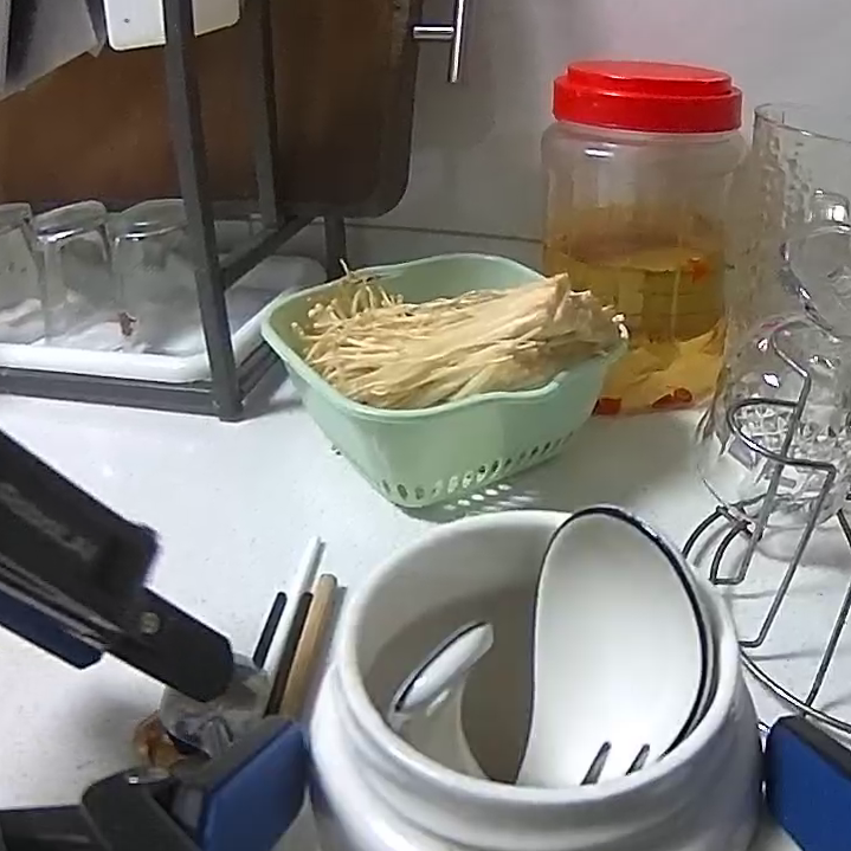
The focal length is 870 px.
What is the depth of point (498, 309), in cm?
34.0
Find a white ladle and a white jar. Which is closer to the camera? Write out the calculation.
White ladle: pixel (612, 643), depth ~ 13.2 cm
White jar: pixel (530, 846), depth ~ 10.4 cm
Compare the depths: 10.4 < 13.2
Closer: white jar
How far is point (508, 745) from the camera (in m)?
0.139
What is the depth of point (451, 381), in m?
0.343
